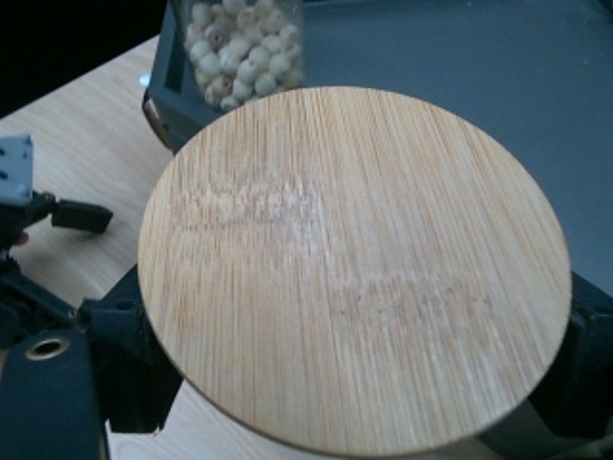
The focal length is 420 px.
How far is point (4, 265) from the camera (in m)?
0.236
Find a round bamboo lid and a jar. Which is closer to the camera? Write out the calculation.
Round bamboo lid: at (353, 263), depth: about 6.8 cm
Jar: at (240, 33), depth: about 19.0 cm
Comparison: 6.8 < 19.0
Closer to the camera: round bamboo lid
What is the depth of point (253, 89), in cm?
21.4
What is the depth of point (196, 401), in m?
0.253
